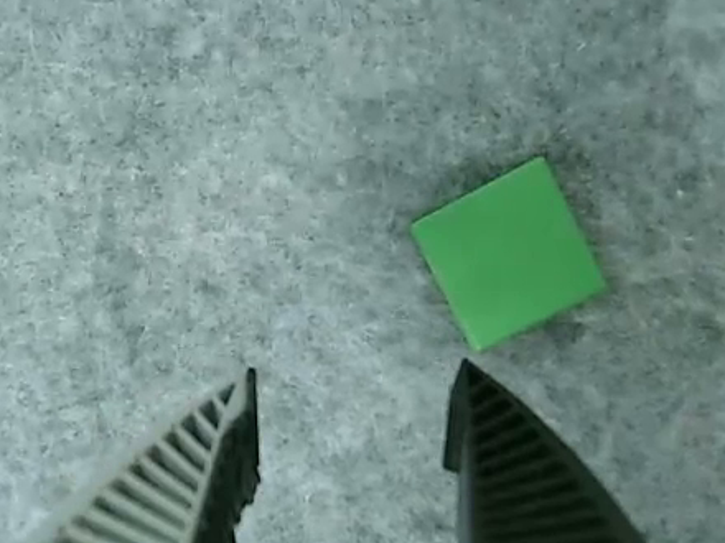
Q: I want to know how far the spot at pixel (691,308) is from the camera. Use centimeters. Number only.
A: 19.0
Q: How far off is the spot at pixel (455,124) from whoever took this picture? Use centimeters. Number only.
A: 18.7
Q: Camera distance of the spot at pixel (589,290)? Use centimeters. Number only.
A: 18.1
Q: Tell me the distance from the camera to the spot at pixel (0,267). Use centimeters. Number only.
A: 19.0
